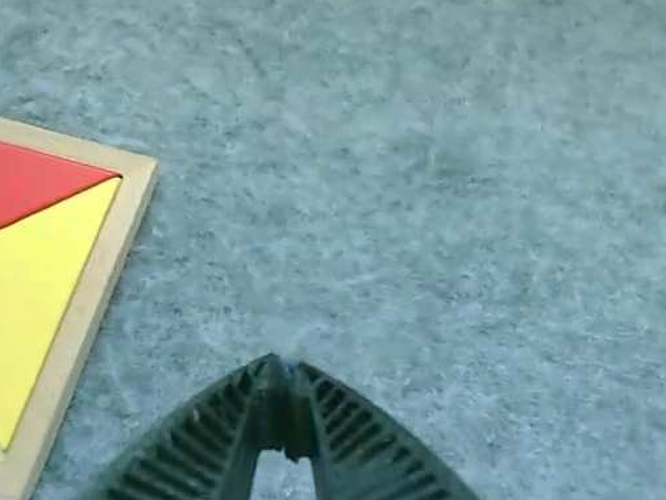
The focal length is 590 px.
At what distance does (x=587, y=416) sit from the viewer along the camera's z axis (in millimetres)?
203

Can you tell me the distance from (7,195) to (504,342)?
18.0 cm

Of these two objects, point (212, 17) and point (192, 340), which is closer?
point (192, 340)

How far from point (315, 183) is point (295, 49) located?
0.061 metres

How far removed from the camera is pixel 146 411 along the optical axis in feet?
0.627

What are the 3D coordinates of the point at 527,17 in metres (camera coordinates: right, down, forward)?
(0.084, -0.100, 0.261)

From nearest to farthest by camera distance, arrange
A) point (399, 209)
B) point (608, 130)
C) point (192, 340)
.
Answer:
1. point (192, 340)
2. point (399, 209)
3. point (608, 130)

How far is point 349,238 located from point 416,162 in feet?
0.139

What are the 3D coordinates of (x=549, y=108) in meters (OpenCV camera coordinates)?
(0.088, -0.058, 0.246)

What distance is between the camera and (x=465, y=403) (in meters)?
0.202

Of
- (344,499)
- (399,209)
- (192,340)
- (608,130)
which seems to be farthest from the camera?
(608,130)

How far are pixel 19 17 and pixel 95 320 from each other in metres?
0.133

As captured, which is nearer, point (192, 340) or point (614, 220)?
point (192, 340)

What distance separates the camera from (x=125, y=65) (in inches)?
9.27

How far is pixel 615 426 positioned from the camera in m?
0.203

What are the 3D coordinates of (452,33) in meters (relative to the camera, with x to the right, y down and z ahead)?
(0.050, -0.092, 0.254)

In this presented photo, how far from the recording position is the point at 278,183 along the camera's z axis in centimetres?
22.4

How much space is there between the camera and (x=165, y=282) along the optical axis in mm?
207

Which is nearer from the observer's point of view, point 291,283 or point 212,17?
point 291,283

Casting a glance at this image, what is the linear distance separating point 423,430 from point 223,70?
0.157 m

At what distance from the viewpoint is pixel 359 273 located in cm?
21.4

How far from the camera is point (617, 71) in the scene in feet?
0.837
